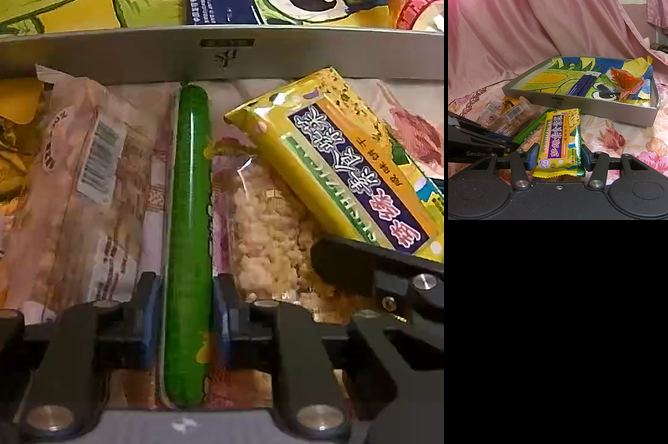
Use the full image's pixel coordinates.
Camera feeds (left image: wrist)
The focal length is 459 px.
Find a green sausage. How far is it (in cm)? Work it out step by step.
Pixel: (187, 214)
Edge pixels: (165, 245), (211, 247)
Size in pixels = sqrt((211 - 165)^2 + (247 - 245)^2) = 46 px
Real size: about 1.6 cm
Distance = focal length * real size / size in pixels = 459 * 1.6 / 46 = 16.0 cm
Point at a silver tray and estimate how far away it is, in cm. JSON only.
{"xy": [28, 62], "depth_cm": 19.0}
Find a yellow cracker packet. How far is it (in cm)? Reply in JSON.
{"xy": [356, 164], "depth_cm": 16.5}
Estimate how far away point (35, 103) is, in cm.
18.4
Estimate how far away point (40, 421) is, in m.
0.057
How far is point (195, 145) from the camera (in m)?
0.184
